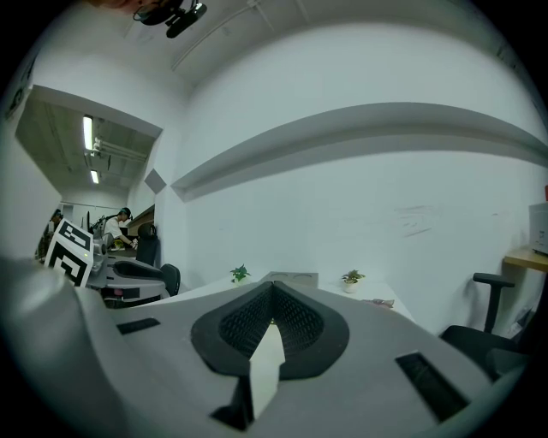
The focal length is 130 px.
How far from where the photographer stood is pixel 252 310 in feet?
0.26

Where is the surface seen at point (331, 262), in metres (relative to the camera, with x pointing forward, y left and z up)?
(0.535, -0.264, -0.196)

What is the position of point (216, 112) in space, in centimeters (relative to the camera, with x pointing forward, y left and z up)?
(78.8, 44.2, 82.7)

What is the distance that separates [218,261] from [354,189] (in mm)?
936

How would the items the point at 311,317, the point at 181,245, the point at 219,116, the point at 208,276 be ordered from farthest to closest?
the point at 181,245
the point at 208,276
the point at 219,116
the point at 311,317

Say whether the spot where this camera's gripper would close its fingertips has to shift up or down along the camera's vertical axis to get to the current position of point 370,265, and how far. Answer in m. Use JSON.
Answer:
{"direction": "down", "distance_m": 0.148}

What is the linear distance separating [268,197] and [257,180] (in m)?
0.13

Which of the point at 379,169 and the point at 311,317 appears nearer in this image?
the point at 311,317

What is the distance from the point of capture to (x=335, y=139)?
0.55 meters

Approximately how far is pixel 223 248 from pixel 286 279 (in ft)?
1.66

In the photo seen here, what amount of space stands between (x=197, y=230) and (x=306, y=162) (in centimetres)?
98.3

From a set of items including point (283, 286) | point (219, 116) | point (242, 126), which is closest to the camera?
point (283, 286)

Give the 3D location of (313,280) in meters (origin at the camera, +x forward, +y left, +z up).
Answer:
(0.485, -0.166, -0.252)

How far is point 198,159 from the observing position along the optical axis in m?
0.81

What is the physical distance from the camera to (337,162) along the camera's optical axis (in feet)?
1.79

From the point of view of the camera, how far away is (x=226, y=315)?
60mm

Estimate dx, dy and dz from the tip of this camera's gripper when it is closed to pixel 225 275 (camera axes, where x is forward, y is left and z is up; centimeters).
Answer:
(71.5, 32.1, -33.8)

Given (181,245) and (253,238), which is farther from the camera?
(181,245)

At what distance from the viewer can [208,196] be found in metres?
0.96

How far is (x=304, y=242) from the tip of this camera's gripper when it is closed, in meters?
0.52

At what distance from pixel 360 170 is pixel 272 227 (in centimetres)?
50.7

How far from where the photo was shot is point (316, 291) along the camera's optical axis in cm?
8.8

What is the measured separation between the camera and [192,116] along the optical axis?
1.01 metres

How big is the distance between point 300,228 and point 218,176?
2.388 ft

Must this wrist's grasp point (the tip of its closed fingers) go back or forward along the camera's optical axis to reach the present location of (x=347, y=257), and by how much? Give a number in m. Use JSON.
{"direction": "forward", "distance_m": 0.399}

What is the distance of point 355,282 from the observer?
0.40 m

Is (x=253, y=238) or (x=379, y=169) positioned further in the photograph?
(x=253, y=238)
